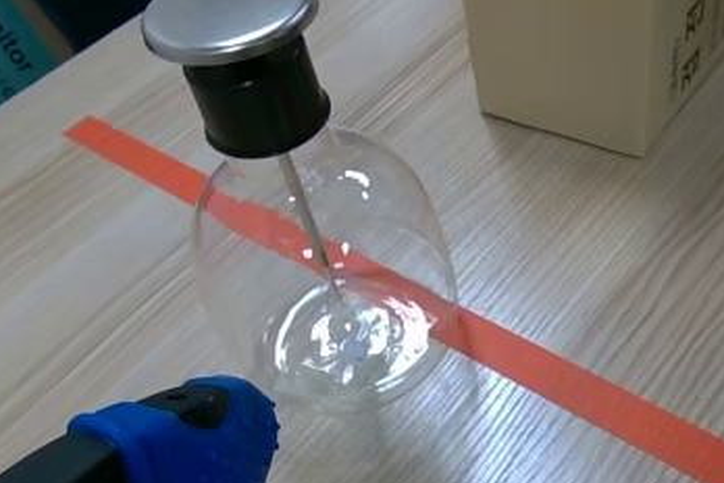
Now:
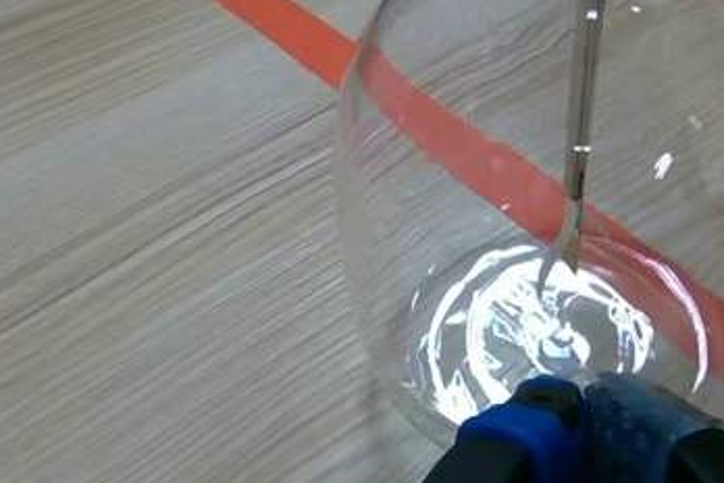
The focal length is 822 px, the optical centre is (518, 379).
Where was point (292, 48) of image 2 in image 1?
[173, 189]
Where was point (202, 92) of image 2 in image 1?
[121, 231]
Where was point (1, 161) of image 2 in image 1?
[4, 302]
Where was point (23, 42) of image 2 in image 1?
out of view
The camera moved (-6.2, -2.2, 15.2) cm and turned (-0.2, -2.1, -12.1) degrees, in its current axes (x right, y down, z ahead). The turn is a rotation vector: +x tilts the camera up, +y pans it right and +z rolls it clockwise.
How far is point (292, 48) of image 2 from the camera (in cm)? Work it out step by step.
Same point in image 1: (173, 189)
Lens distortion: small
With the camera's turn undone = (173, 189) rotated by (0.2, 2.1, 12.1) degrees = (254, 124)
Parallax in y = 124 − 48 = 76 px
Pixels from centre = 124 − 379 = -255 px
Depth = (focal length × move down − pixels from centre × move ahead) / parallax = (822 × (-2.2) − (-255) × 15.2) / 76 = (-1808.4 − (-3876)) / 76 = 2067.6 / 76 = 27.2 cm
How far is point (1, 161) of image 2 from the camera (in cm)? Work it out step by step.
Same point in image 1: (4, 302)
Lens distortion: too large to triangulate
Estimated depth ≈ 24.4 cm
